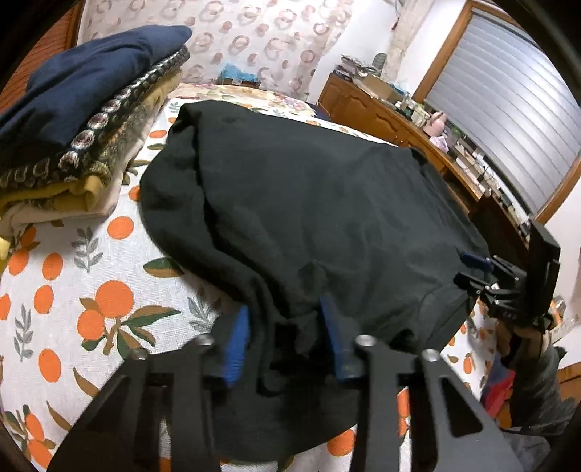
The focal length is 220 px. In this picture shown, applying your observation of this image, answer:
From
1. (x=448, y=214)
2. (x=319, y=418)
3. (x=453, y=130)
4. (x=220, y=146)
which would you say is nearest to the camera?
(x=319, y=418)

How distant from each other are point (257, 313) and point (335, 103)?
2.291 metres

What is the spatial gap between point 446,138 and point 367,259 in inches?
72.22

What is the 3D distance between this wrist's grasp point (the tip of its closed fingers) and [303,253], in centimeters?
3.9

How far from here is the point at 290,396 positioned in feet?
0.342

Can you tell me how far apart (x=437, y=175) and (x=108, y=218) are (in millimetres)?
511

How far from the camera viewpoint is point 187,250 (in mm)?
127

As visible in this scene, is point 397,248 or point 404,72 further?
point 404,72

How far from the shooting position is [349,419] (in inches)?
4.11

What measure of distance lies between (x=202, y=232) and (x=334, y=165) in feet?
0.543

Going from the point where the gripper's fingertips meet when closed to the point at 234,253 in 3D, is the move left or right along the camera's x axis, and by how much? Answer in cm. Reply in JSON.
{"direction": "left", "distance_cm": 2.9}

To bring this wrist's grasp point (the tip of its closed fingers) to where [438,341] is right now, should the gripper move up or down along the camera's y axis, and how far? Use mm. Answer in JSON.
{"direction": "down", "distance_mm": 54}

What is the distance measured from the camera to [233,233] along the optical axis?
0.442 feet

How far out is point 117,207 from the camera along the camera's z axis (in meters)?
0.137

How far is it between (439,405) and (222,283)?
12.1 cm

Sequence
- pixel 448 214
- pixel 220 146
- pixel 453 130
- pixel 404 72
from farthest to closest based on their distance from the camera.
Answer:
pixel 404 72 → pixel 453 130 → pixel 448 214 → pixel 220 146

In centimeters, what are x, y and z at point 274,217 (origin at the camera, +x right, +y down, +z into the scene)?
(-0.8, -2.0, 16.0)

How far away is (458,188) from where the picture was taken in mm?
1087

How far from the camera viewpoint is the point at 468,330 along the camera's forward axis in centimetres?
19.9

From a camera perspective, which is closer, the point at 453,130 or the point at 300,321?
the point at 300,321

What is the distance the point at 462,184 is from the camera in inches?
41.68

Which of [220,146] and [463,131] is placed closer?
[220,146]

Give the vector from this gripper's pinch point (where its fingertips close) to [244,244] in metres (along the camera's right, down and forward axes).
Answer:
(-0.024, -0.036, 0.001)

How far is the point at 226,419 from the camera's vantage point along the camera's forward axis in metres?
0.087

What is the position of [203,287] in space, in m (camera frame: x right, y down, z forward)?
(-0.050, 0.026, 0.131)

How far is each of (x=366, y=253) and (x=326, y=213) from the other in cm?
4.8

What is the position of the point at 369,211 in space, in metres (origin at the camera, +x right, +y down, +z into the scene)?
(0.085, -0.034, 0.217)
